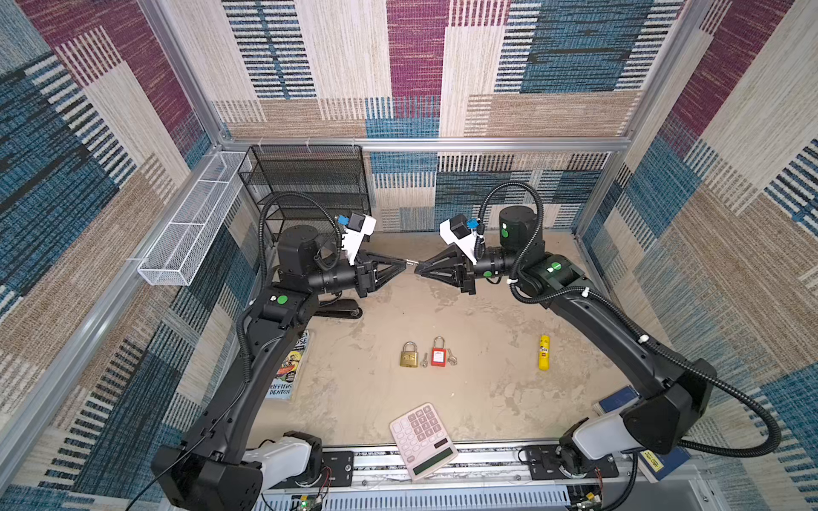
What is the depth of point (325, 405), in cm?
83.9
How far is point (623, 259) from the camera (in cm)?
104.1
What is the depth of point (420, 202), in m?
1.18
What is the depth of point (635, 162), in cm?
97.7
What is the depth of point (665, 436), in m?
0.43
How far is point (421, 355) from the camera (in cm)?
92.2
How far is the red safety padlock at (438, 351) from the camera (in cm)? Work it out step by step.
Edges: (438, 335), (438, 367)
True span ≈ 9.3 cm
Span in pixels = 367 − 335 = 32 px
Focal length ≈ 320 px
Depth = focal length × true span / span in pixels = 320 × 9.3 / 32 = 93.0 cm
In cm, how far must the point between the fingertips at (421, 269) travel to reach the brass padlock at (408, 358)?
36.9
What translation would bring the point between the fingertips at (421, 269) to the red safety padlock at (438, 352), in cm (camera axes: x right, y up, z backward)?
5.6, -23.6, -27.1
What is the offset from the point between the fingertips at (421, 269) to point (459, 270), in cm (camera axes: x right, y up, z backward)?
7.0, 0.0, 4.4
